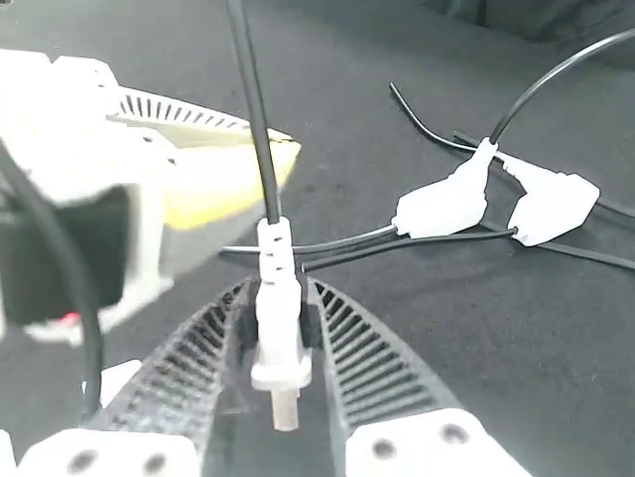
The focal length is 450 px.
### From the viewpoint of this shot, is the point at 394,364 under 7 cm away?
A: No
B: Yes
A

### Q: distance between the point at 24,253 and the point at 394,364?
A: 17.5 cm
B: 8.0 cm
B

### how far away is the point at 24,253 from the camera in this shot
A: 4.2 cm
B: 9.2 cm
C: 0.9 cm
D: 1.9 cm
B

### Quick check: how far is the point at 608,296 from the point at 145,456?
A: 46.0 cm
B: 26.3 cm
B

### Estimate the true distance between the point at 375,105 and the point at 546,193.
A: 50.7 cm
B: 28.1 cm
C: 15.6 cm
C

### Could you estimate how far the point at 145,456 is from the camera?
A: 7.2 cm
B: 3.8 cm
A

